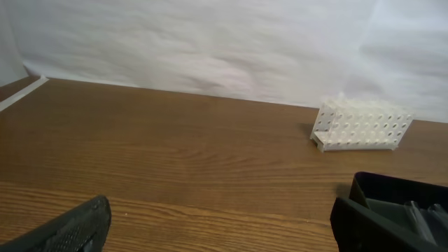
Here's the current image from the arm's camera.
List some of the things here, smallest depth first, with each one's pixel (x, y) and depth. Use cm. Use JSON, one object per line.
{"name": "clear plastic tube", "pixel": [421, 227], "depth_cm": 30.7}
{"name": "white perforated rack", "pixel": [340, 124], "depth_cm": 43.7}

